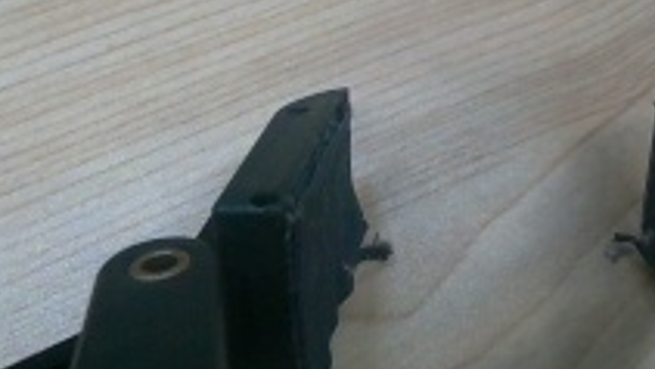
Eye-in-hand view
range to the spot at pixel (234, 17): 13 centimeters
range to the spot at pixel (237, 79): 12 centimeters
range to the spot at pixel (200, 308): 7 centimeters
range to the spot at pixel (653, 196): 10 centimeters
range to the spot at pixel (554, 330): 10 centimeters
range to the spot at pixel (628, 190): 11 centimeters
